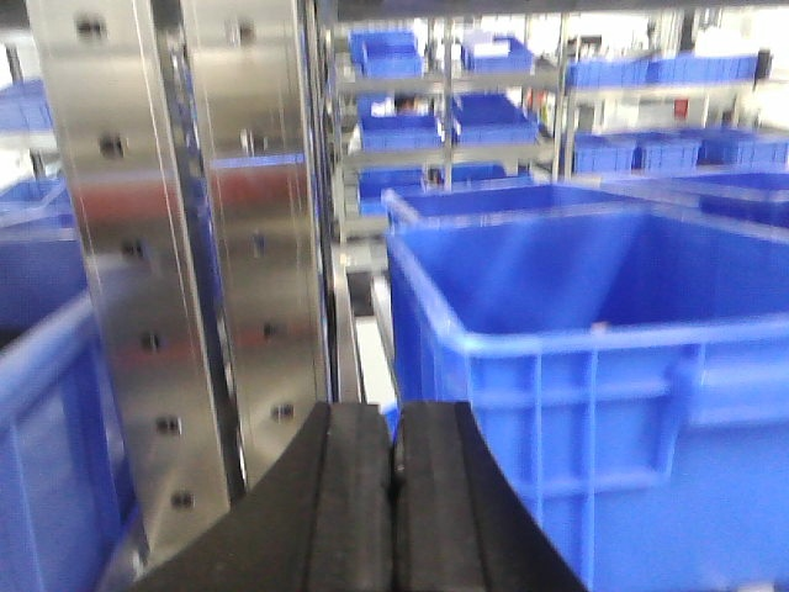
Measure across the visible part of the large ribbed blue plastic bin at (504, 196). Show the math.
Physical size ~ 6.3 cm
Edges: (503, 180), (506, 212)
Apparent size = sqrt((506 - 503)**2 + (212 - 180)**2) = 32 px
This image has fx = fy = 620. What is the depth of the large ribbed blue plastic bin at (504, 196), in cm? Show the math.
Distance from the camera = focal length * physical size / apparent size = 620 * 6.3 / 32 = 122.1 cm
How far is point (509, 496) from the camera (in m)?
0.08
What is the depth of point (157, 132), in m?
0.27
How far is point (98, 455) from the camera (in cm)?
35.7
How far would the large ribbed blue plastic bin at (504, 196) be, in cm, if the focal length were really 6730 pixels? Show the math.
Distance from the camera = focal length * physical size / apparent size = 6730 * 6.3 / 32 = 1325.0 cm
